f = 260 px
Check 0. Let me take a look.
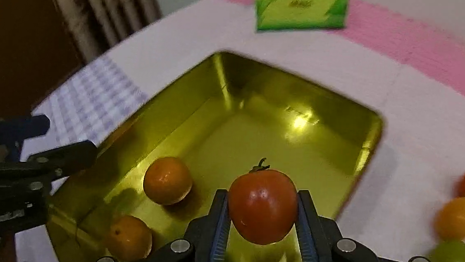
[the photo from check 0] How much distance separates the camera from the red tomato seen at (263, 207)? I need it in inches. approx. 4 inches
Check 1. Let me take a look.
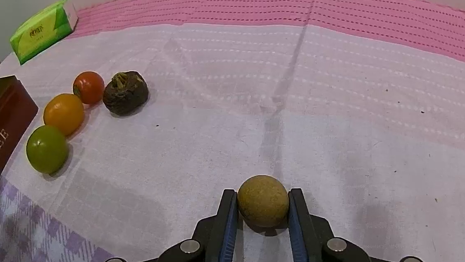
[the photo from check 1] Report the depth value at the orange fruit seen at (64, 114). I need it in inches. approx. 6 inches
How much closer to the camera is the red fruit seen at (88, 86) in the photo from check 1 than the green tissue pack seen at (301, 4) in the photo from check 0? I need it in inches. 5 inches
